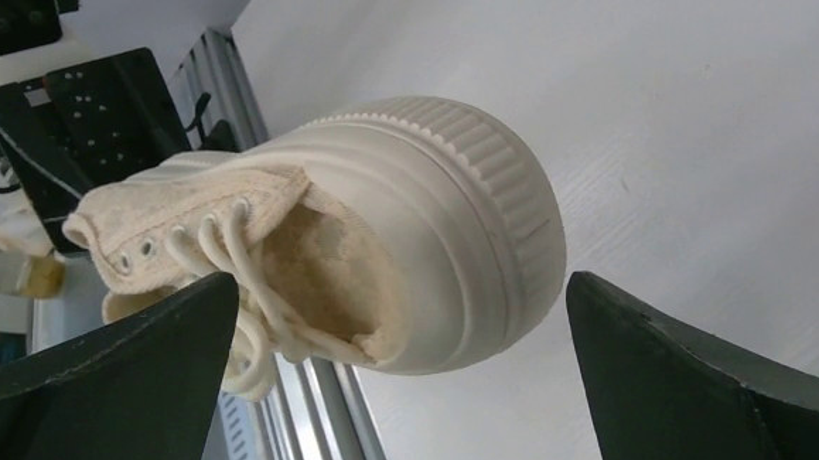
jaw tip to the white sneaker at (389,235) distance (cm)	1.4
